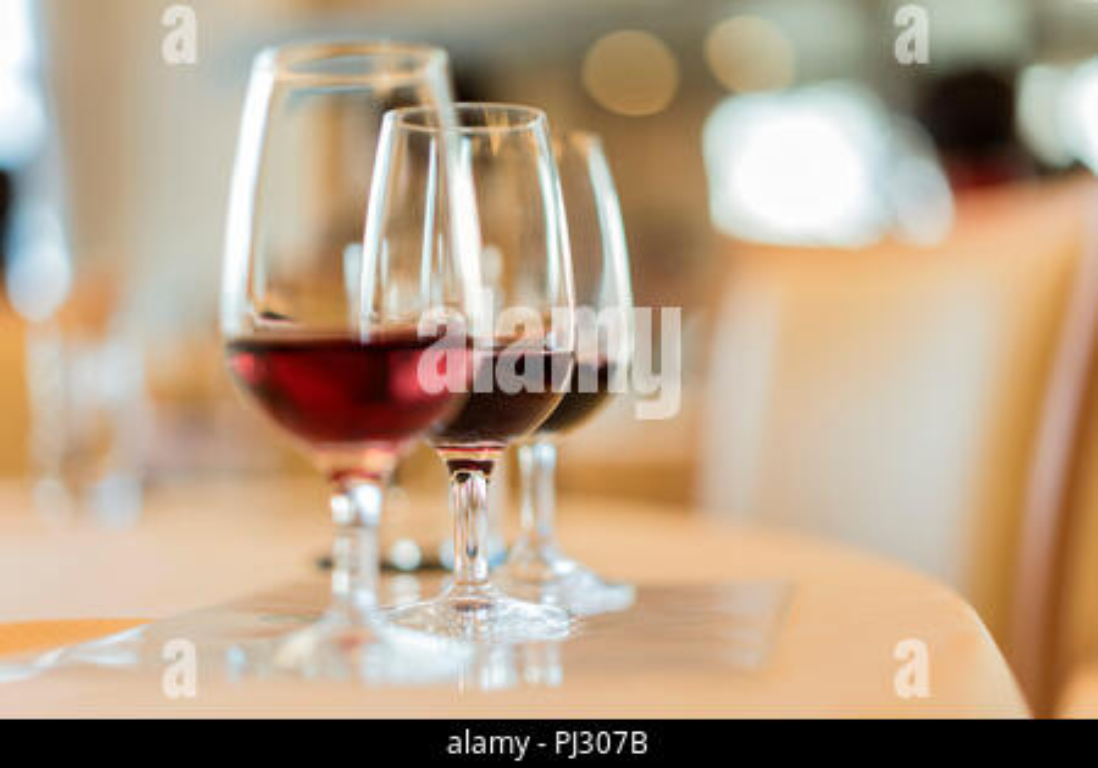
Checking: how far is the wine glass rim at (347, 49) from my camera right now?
54 cm
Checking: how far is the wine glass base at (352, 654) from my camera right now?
48 cm
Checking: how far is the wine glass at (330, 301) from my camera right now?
52 cm
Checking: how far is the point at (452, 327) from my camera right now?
51 cm
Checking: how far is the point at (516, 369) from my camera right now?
55 cm
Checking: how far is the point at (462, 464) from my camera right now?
56 cm
